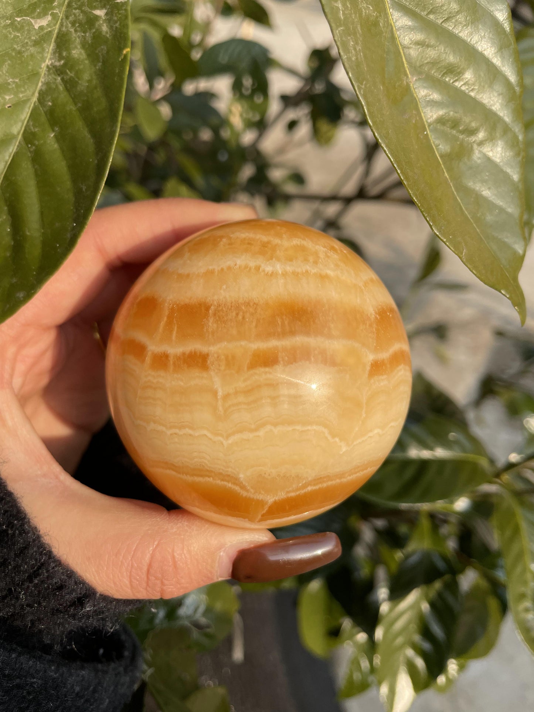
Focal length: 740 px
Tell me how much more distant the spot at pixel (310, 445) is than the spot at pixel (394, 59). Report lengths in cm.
Depth difference is 2.6 cm.
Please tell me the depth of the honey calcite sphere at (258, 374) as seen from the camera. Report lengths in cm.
Roughly 16.3 cm from the viewpoint.
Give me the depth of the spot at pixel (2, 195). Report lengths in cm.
Approximately 13.7 cm.
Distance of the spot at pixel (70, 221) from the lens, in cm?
Maybe 13.7 cm.
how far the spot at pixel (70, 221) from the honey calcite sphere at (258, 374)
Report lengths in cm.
It comes to 5.2 cm.
